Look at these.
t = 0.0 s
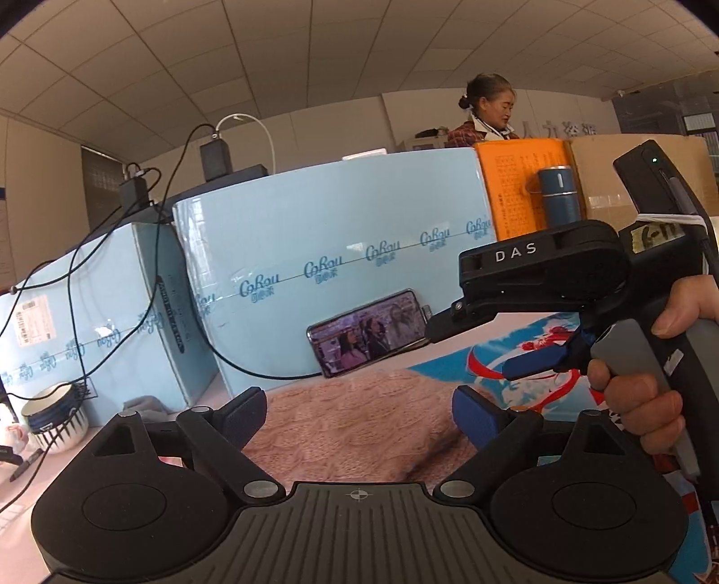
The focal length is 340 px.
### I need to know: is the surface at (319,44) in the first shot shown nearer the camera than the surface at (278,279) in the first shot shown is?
No

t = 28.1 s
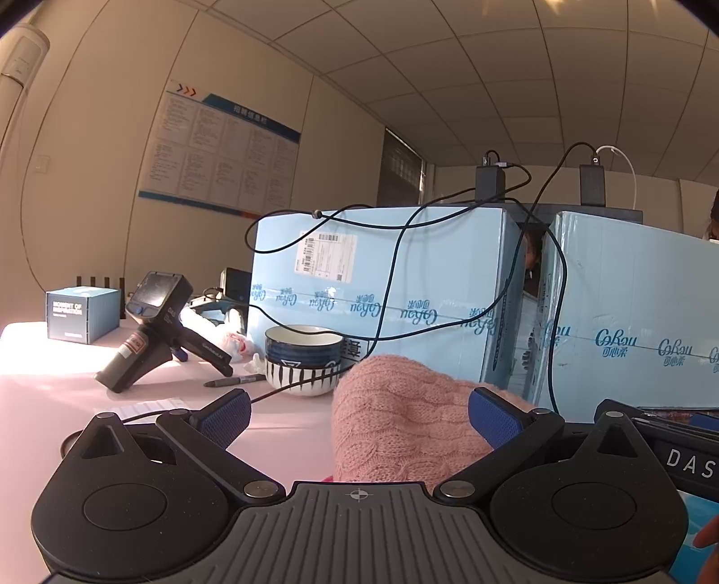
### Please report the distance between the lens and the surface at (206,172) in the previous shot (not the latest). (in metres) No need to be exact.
About 0.4 m from the camera.

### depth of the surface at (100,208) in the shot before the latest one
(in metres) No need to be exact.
Its depth is about 2.6 m.

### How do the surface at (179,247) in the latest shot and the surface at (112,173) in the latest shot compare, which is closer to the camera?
The closer one is the surface at (112,173) in the latest shot.

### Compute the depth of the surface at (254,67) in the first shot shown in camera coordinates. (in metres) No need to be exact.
It's roughly 2.3 m from the lens.

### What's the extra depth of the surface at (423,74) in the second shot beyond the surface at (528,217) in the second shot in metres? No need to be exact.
By about 1.8 m.

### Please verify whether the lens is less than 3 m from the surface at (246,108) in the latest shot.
Yes

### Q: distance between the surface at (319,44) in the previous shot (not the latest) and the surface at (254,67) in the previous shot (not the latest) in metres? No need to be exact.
Estimated: 0.6 m.

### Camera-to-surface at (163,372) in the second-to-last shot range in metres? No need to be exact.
Close to 0.4 m.

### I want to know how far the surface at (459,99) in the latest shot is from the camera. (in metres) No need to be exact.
That's 2.5 m.

